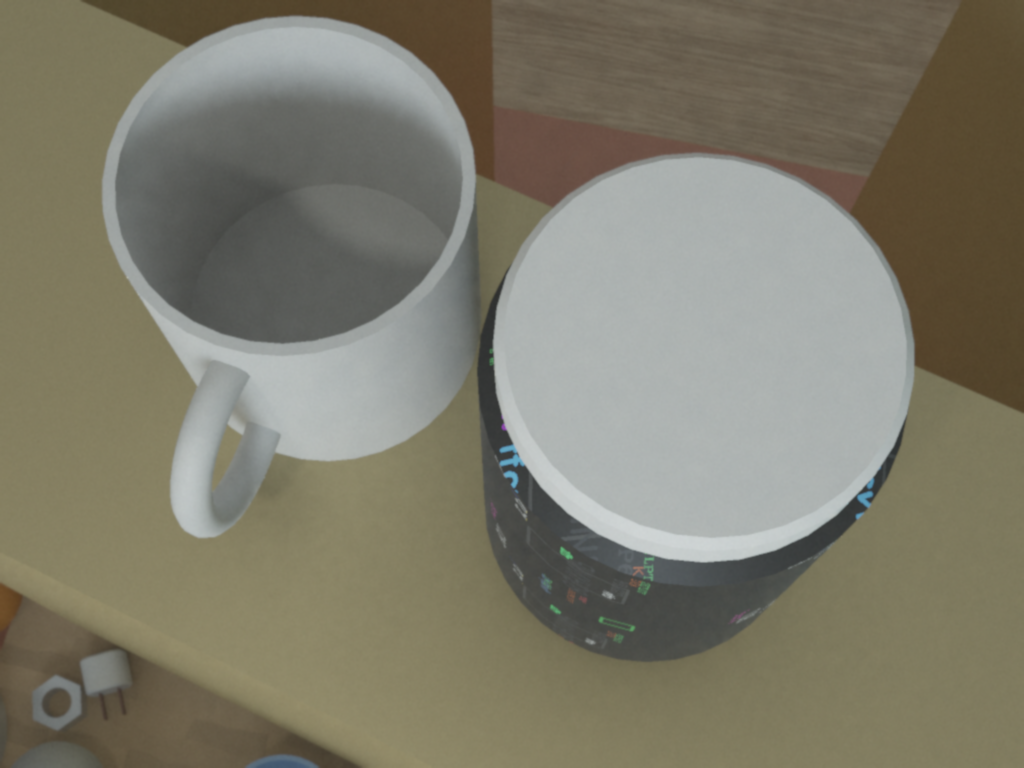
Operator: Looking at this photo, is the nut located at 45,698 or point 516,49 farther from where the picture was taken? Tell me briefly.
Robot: Point 516,49 is the farther one.
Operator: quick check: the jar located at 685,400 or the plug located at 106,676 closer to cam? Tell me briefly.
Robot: The jar sits closer.
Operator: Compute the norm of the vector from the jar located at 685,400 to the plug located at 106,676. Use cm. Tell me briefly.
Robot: Roughly 80.5 cm in a straight line.
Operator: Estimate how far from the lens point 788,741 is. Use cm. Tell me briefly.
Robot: Close to 40.7 cm.
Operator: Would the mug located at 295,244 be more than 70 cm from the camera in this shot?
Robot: Nope.
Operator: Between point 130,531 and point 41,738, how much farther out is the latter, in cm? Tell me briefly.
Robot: My estimate is 59.3 cm.
